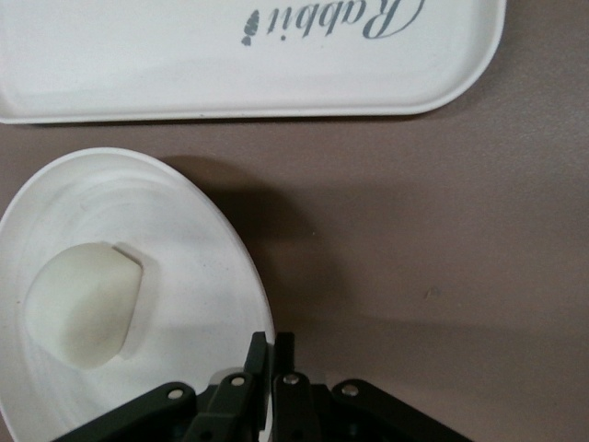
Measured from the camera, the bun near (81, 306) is 16 centimeters away.
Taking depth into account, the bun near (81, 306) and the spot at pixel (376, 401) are 14 centimeters apart.
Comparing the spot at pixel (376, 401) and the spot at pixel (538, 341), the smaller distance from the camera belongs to the spot at pixel (376, 401).
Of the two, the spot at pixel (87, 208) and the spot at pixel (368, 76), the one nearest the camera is the spot at pixel (368, 76).
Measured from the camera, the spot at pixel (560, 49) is 15 centimeters away.
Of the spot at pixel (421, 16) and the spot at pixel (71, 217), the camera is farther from the spot at pixel (71, 217).
